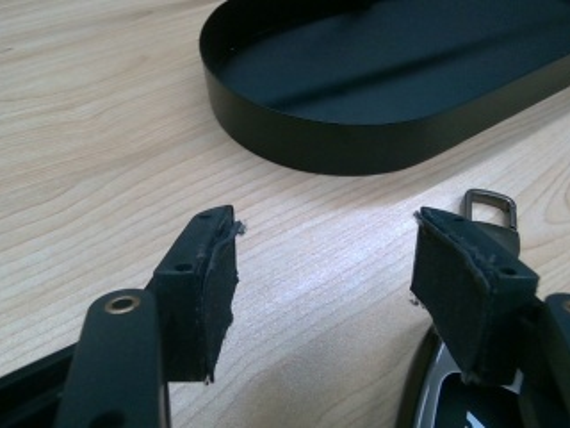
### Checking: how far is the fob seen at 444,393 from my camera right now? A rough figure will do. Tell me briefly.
Roughly 108 mm from the viewpoint.

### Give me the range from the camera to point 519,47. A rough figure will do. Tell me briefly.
Close to 248 mm.

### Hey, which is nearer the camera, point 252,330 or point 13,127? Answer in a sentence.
It looks like point 252,330 is nearer.

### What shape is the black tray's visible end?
Rounded

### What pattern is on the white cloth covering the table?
No cloth; the wood-grain surface is bare

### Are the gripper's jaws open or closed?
Open

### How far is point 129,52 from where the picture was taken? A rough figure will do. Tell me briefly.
252 mm or so.

